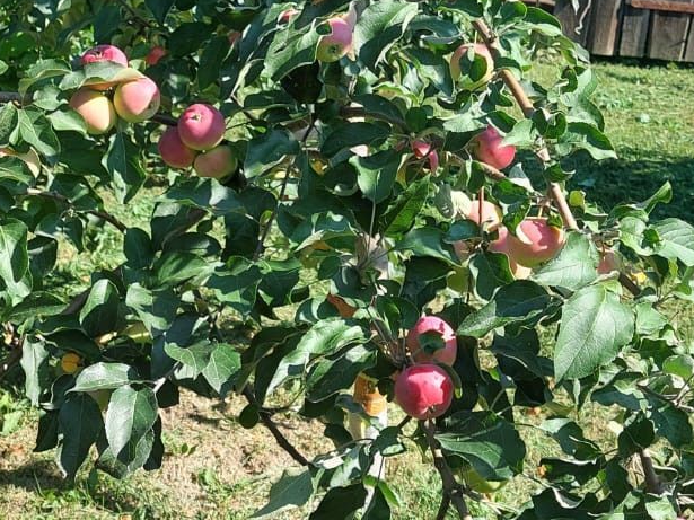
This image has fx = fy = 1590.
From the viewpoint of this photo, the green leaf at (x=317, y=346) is 149.0 cm away.
